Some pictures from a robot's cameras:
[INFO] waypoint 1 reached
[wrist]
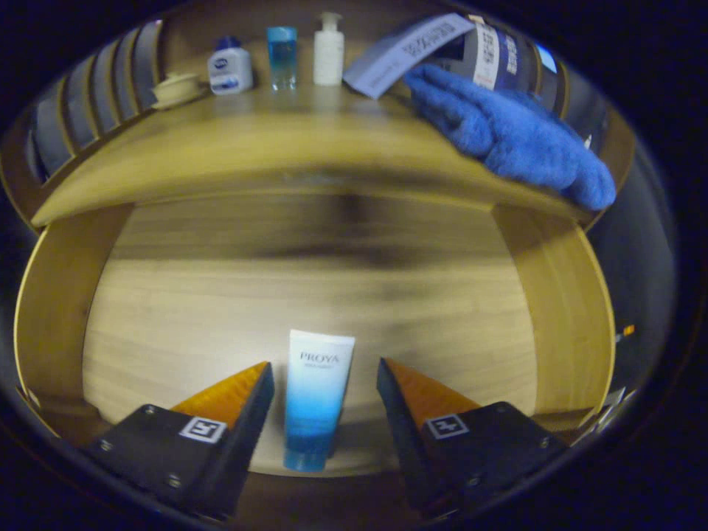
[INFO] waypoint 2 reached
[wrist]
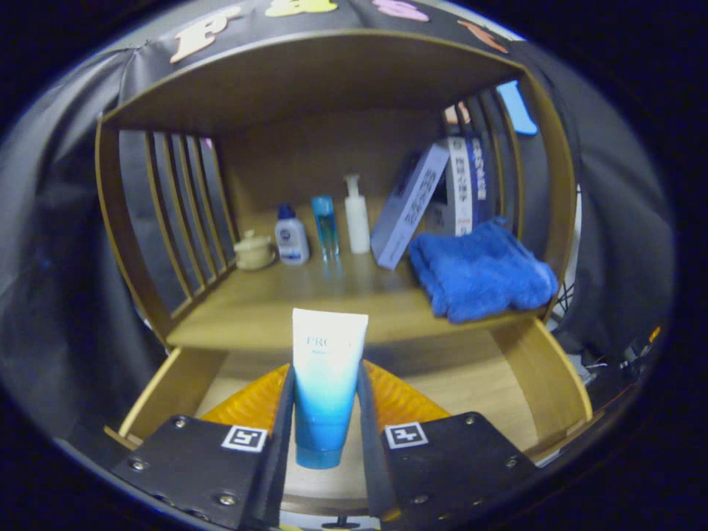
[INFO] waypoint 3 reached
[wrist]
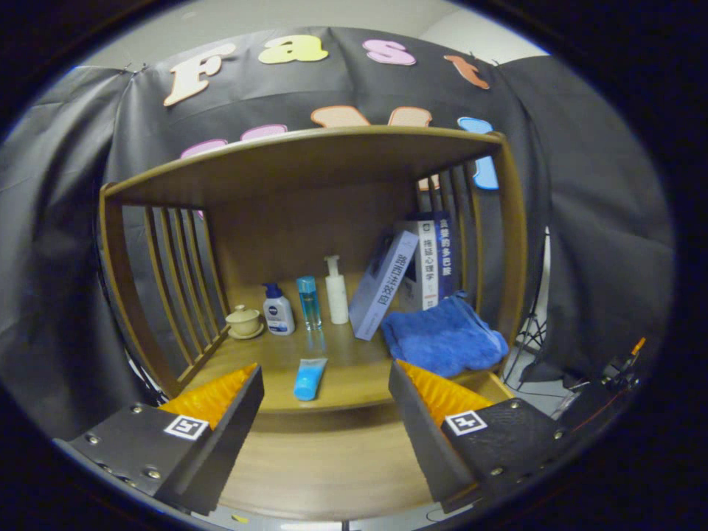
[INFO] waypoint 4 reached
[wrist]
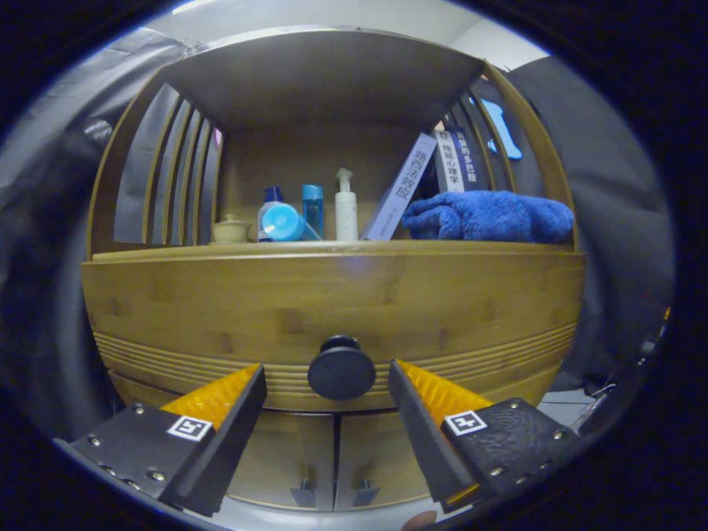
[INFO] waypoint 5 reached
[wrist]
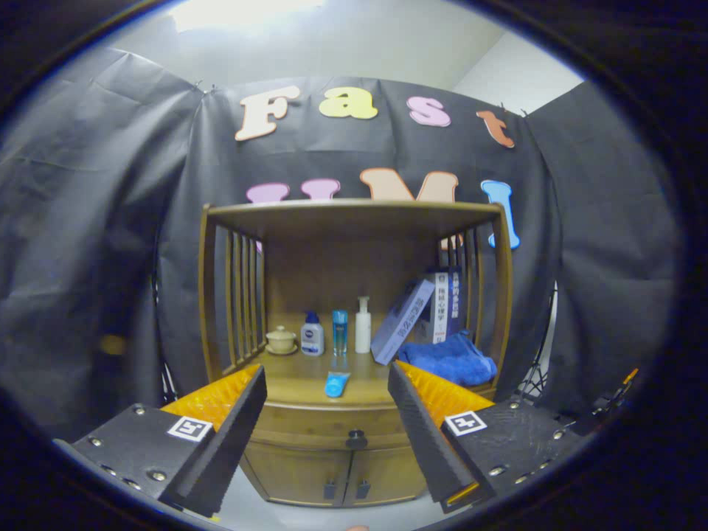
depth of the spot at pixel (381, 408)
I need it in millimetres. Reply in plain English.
The depth at the spot at pixel (381, 408) is 336 mm.
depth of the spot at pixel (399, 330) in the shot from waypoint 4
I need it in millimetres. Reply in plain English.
The estimated depth of the spot at pixel (399, 330) in the shot from waypoint 4 from the camera is 169 mm.
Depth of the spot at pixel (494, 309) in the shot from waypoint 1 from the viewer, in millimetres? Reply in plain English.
Seen from the camera, the spot at pixel (494, 309) in the shot from waypoint 1 lies at a depth of 222 mm.
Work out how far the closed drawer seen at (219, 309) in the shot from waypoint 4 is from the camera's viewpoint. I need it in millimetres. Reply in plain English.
The estimated depth of the closed drawer seen at (219, 309) in the shot from waypoint 4 from the camera is 158 mm.
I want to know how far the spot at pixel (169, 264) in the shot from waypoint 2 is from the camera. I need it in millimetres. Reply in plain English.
From where the picture was taken, the spot at pixel (169, 264) in the shot from waypoint 2 is about 514 mm away.
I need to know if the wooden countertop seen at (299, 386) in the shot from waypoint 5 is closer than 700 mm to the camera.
yes
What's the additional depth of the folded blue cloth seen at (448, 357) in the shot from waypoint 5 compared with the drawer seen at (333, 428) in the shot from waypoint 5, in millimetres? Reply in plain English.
The folded blue cloth seen at (448, 357) in the shot from waypoint 5 is more remote from the camera than the drawer seen at (333, 428) in the shot from waypoint 5 by 81 mm.
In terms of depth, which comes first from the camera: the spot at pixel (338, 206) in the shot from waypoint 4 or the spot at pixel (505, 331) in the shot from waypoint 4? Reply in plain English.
Between the spot at pixel (338, 206) in the shot from waypoint 4 and the spot at pixel (505, 331) in the shot from waypoint 4, the one that comes first in depth is the spot at pixel (505, 331) in the shot from waypoint 4.
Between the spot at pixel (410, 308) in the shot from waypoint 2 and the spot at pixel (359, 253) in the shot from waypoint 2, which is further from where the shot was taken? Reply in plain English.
Of the spot at pixel (359, 253) in the shot from waypoint 2 and the spot at pixel (410, 308) in the shot from waypoint 2, the one farther from the camera is the spot at pixel (359, 253) in the shot from waypoint 2.
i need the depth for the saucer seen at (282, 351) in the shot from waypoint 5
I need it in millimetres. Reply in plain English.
The z-distance from the camera to the saucer seen at (282, 351) in the shot from waypoint 5 is 579 mm.
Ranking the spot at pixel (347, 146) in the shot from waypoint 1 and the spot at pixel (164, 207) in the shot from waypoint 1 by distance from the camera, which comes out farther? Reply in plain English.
Of the spot at pixel (347, 146) in the shot from waypoint 1 and the spot at pixel (164, 207) in the shot from waypoint 1, the one farther from the camera is the spot at pixel (164, 207) in the shot from waypoint 1.
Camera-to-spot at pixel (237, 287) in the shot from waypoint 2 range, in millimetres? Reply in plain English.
The spot at pixel (237, 287) in the shot from waypoint 2 is at a depth of 392 mm.
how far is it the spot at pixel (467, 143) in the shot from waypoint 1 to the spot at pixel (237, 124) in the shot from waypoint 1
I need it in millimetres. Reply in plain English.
In the real scene, the spot at pixel (467, 143) in the shot from waypoint 1 and the spot at pixel (237, 124) in the shot from waypoint 1 are separated by 172 mm, point to point.
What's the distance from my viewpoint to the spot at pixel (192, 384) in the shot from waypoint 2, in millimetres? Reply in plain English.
The spot at pixel (192, 384) in the shot from waypoint 2 is at a depth of 255 mm.
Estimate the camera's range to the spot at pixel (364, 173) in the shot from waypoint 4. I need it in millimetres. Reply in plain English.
The depth at the spot at pixel (364, 173) in the shot from waypoint 4 is 513 mm.
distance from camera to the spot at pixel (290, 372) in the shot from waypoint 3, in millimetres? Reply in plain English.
The estimated depth of the spot at pixel (290, 372) in the shot from waypoint 3 from the camera is 361 mm.
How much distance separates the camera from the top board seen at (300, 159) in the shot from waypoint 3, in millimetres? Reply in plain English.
The distance between the lens and the top board seen at (300, 159) in the shot from waypoint 3 is 277 mm.
